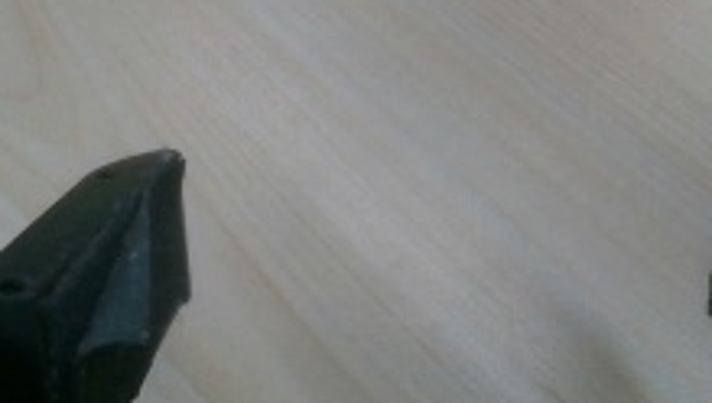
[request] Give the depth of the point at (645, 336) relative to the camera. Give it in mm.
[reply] Depth: 126 mm.
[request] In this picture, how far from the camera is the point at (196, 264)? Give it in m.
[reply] Estimated at 0.134 m.
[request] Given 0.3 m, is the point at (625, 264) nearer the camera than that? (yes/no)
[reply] Yes
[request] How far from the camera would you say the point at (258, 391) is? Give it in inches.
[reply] The depth is 4.9 in.
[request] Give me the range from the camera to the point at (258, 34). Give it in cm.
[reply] Roughly 15.6 cm from the viewpoint.
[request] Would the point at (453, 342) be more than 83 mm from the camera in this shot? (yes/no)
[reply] Yes
